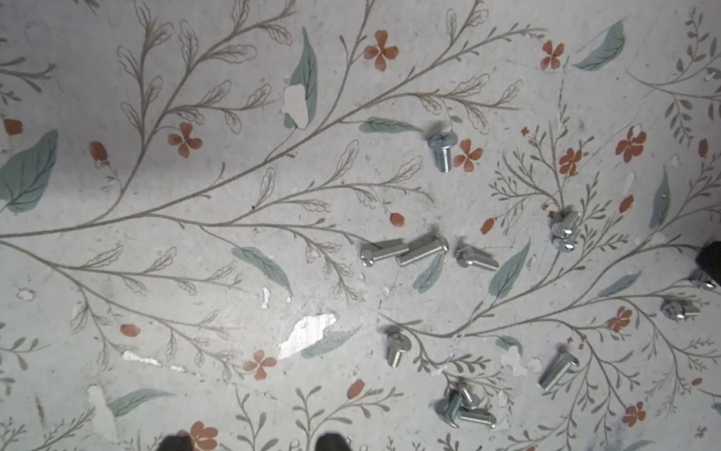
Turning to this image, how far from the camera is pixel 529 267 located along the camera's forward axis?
0.230 metres

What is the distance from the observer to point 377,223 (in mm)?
188

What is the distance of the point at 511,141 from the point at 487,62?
0.036 metres

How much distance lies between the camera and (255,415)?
18.4 centimetres

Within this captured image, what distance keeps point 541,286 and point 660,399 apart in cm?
13.2

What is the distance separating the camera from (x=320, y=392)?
19.6 cm

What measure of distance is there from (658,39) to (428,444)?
0.711 feet

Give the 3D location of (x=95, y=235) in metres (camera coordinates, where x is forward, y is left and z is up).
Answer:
(0.136, 0.104, -0.004)

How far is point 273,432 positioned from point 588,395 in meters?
0.193

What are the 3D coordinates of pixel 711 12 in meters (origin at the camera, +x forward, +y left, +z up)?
(0.232, -0.156, 0.092)

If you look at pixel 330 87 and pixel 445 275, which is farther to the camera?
pixel 445 275

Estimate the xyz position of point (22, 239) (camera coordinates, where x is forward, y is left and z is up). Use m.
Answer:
(0.125, 0.127, -0.005)

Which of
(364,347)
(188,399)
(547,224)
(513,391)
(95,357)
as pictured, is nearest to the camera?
(95,357)

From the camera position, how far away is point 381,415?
0.708 ft

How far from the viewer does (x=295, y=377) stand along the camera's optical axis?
18.9 centimetres

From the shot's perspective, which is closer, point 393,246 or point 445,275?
point 393,246

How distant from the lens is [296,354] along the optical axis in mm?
186

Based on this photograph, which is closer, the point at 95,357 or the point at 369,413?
the point at 95,357

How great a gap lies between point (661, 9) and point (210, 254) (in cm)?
22.8

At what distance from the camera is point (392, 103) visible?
176mm

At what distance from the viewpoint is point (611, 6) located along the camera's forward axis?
209mm

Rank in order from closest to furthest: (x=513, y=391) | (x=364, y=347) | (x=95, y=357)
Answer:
(x=95, y=357) < (x=364, y=347) < (x=513, y=391)

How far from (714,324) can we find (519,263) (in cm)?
15.3
